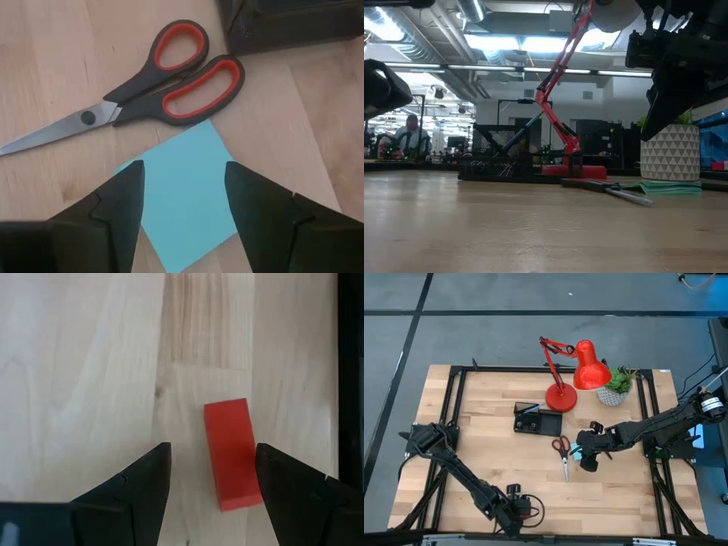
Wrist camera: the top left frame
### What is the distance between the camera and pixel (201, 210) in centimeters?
Pixel (201, 210) sits about 16.3 centimeters away.

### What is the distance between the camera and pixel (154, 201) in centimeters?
Pixel (154, 201) sits about 15.7 centimeters away.

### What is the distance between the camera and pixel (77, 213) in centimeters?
Pixel (77, 213) sits about 5.9 centimeters away.

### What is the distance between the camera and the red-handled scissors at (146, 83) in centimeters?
The red-handled scissors at (146, 83) sits about 17.7 centimeters away.

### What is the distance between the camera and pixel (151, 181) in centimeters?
Pixel (151, 181) sits about 16.0 centimeters away.

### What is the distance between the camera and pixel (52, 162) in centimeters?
Pixel (52, 162) sits about 16.8 centimeters away.

